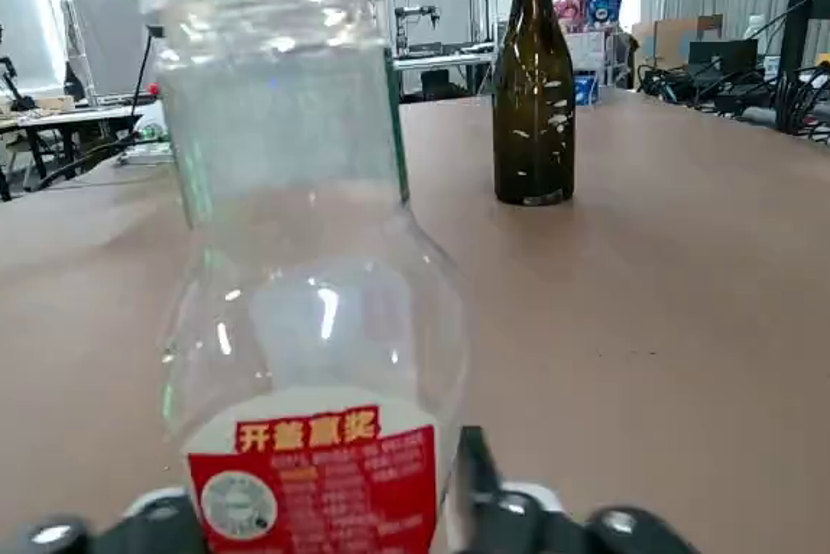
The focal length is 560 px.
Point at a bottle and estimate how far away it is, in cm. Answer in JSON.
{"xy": [534, 84], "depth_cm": 55.5}
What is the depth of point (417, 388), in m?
0.09
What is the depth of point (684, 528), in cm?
20.0
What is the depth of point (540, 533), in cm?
9.6
